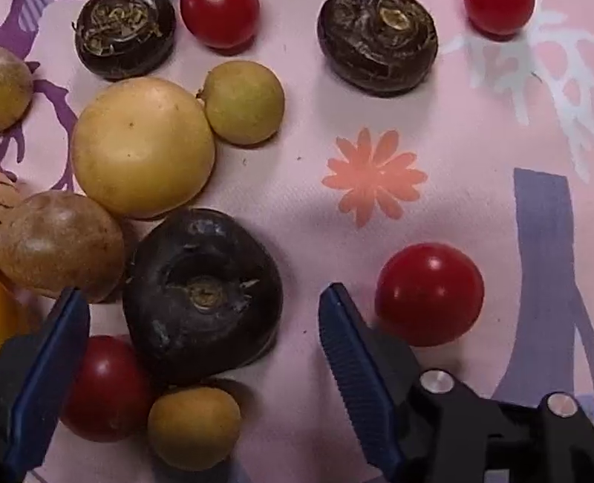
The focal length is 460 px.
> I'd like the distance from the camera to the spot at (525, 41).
0.156 m
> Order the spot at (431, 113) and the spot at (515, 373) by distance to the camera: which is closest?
The spot at (515, 373)
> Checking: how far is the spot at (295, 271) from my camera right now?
0.142 m
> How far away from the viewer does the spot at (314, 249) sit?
0.143 m
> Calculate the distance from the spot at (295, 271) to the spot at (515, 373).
0.080 m
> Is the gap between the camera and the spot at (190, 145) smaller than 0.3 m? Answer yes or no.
Yes
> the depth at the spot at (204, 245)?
0.122 m
